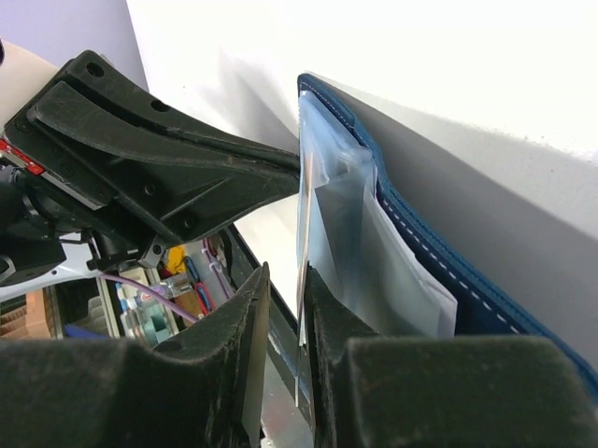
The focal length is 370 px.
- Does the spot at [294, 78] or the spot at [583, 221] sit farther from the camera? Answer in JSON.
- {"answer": "spot at [294, 78]"}
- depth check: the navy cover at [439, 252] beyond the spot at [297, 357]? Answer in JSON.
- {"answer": false}
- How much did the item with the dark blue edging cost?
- The photo doesn't show a price, so I can't tell how much it cost.
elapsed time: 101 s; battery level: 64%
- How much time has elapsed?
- The elapsed time is 101 s.
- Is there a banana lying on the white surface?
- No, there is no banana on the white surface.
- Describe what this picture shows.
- A close-up view shows dark gripper fingers at the bottom edge near an open, navy-edged item with clear plastic sheets on a white surface, with another black gripper reaching in from the left and a cluttered area behind it.
